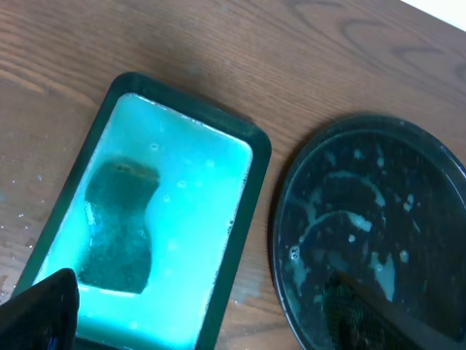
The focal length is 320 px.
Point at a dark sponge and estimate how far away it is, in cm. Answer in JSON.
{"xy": [121, 228], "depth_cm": 30.5}
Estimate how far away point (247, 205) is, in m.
0.367
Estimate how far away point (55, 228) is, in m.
0.304
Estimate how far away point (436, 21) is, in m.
0.547
